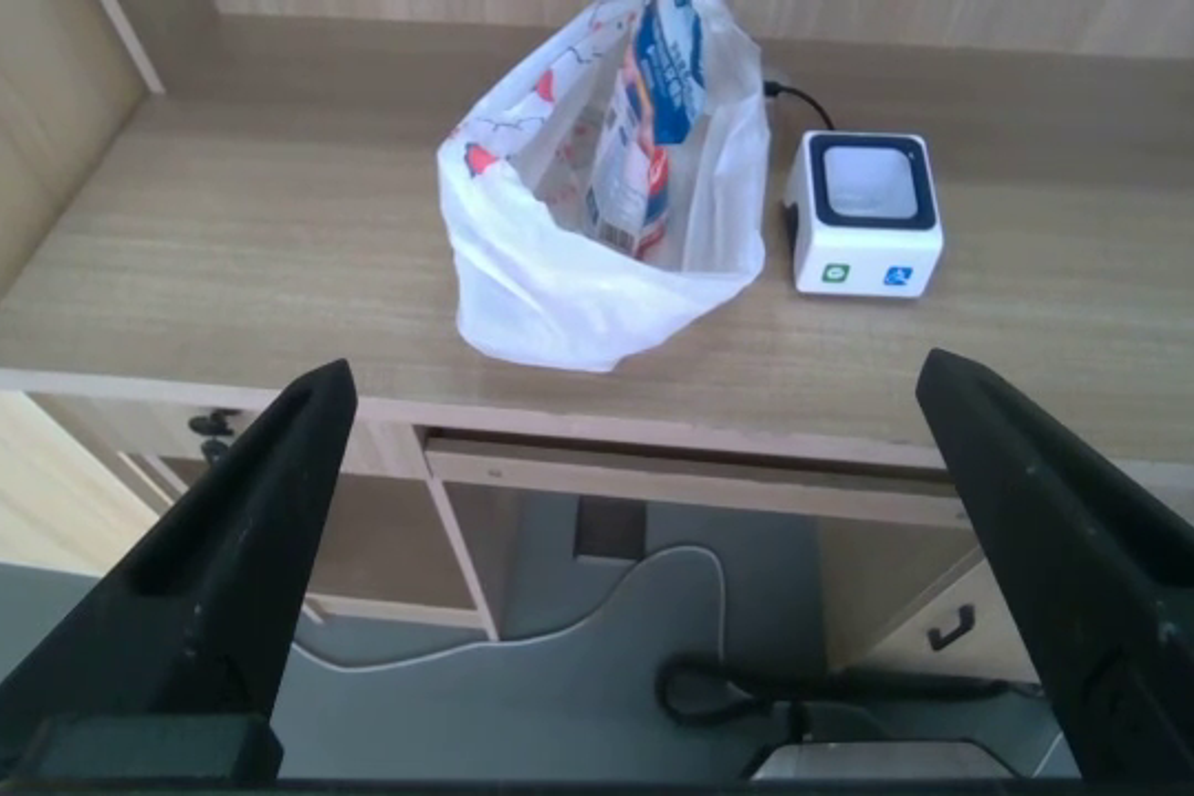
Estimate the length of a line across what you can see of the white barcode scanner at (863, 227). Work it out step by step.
True span ≈ 11.8 cm
Edges: (861, 294), (867, 132)
Span in pixels = √((867 - 861)² + (294 - 132)²) = 162 px
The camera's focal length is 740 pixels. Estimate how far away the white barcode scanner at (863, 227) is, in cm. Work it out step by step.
Depth = focal length · true span / span in pixels = 740 · 11.8 / 162 = 53.9 cm
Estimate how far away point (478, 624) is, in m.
1.065
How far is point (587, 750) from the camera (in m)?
0.990
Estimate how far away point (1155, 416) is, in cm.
47.3
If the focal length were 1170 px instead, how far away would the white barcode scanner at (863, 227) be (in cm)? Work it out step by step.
Depth = focal length · true span / span in pixels = 1170 · 11.8 / 162 = 85.2 cm
